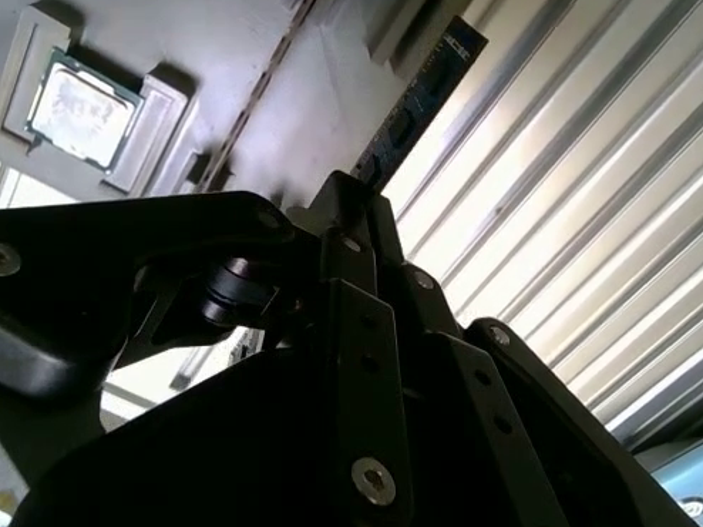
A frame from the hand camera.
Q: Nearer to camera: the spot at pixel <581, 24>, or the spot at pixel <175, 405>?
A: the spot at pixel <175, 405>
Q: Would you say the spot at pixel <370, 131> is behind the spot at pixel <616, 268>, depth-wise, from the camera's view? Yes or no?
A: no
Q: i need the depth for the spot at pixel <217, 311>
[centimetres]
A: 10.6 centimeters
